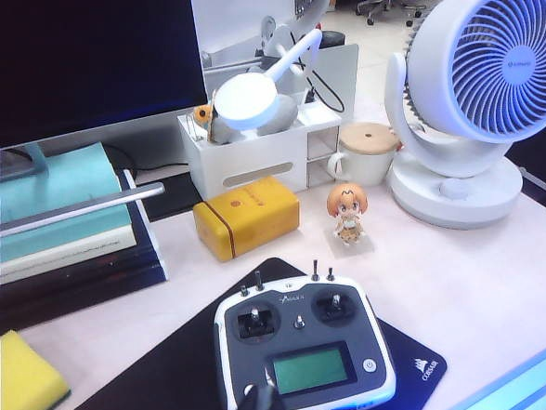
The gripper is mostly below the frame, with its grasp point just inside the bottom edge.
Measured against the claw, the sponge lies left.
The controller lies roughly 35.2 cm from the fingertips.
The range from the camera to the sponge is 41.9 cm.
